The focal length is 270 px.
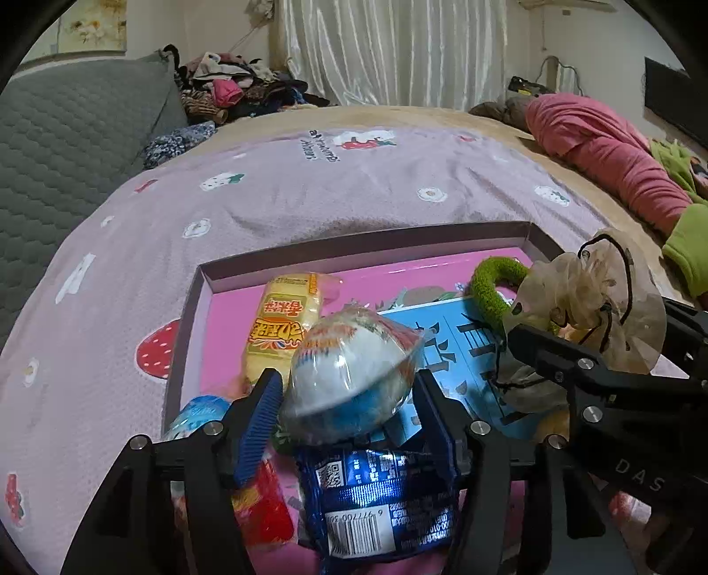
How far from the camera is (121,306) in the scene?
0.194m

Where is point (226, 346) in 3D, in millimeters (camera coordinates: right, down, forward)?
(-83, 30, 170)

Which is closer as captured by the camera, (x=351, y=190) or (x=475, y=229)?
(x=475, y=229)

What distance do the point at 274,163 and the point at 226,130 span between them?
845 mm

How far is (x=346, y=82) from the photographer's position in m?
1.639

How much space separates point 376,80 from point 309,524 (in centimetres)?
251.4

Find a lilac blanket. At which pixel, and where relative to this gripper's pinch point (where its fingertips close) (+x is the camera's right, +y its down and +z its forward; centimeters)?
(310,190), offset (-4.7, -16.9, 17.5)

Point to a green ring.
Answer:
(491, 283)

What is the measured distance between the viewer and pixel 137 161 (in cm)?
63.0

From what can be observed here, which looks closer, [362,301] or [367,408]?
[367,408]

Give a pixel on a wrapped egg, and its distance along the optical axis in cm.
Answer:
[350,363], 9.3 cm

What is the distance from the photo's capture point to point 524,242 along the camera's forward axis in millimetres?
227

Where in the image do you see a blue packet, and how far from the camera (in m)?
(376, 500), 0.088 m

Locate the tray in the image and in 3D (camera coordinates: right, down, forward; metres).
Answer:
(354, 239), at (0.003, -0.049, 0.205)

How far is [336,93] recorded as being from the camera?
1.685m

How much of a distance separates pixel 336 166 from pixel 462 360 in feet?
1.065

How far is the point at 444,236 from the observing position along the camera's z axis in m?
0.216

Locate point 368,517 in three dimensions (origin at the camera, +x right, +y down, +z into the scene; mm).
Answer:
(7, 84, 83)

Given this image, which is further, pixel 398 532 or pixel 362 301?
pixel 362 301

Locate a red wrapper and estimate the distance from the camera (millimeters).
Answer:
(261,509), 81 millimeters

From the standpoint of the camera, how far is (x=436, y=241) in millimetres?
217

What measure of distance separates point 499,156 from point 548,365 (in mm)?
526

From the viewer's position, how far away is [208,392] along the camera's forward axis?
14.7 cm
